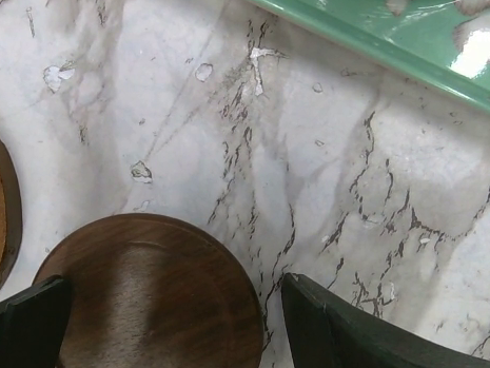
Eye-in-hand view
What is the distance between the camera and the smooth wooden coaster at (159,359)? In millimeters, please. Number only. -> 155
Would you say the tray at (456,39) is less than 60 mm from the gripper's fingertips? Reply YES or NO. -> NO
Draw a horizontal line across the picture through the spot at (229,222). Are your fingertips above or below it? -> below
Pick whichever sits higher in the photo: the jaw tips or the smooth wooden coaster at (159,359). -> the jaw tips
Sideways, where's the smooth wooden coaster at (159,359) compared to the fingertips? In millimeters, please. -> left: 6
